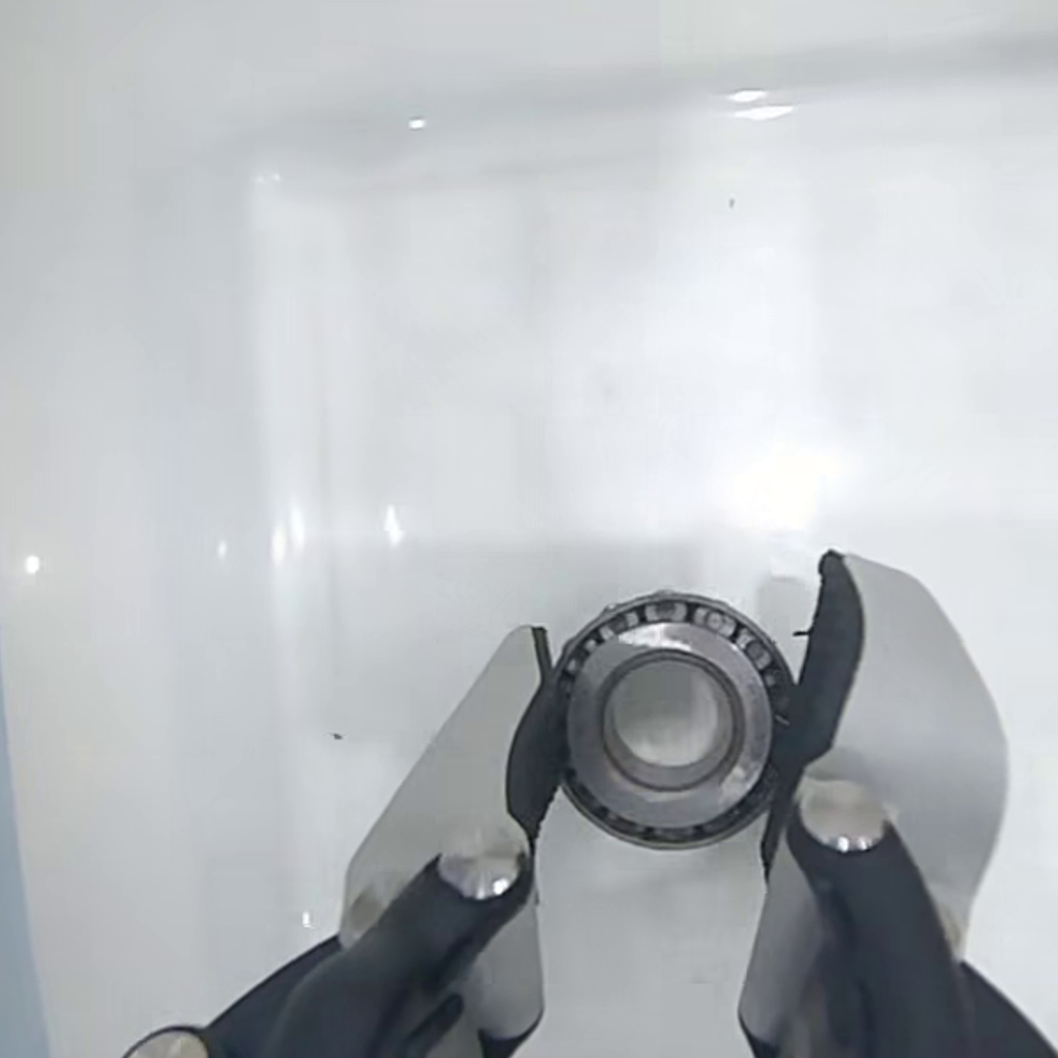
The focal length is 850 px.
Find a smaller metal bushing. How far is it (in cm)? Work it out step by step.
Location: (671, 689)
Edges: (674, 593), (674, 844)
Size in the image = 844 - 593 = 251 px
Actual size: about 3.5 cm
Distance = focal length * actual size / size in the image = 850 * 3.5 / 251 = 11.9 cm
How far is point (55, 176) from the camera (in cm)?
13.4
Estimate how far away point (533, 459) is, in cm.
13.6
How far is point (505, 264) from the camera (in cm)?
13.4
